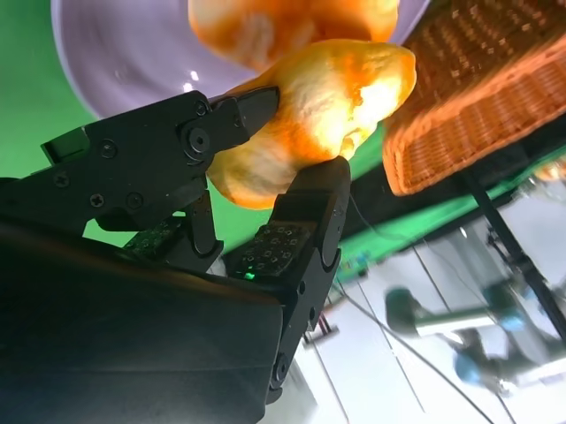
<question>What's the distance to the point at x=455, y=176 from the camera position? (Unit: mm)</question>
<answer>709</answer>
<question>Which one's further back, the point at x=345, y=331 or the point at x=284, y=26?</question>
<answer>point at x=345, y=331</answer>
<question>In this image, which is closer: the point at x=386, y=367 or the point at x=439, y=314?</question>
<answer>point at x=439, y=314</answer>
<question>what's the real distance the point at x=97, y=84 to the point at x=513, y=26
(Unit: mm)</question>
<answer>230</answer>
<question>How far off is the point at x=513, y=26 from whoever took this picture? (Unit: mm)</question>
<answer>203</answer>
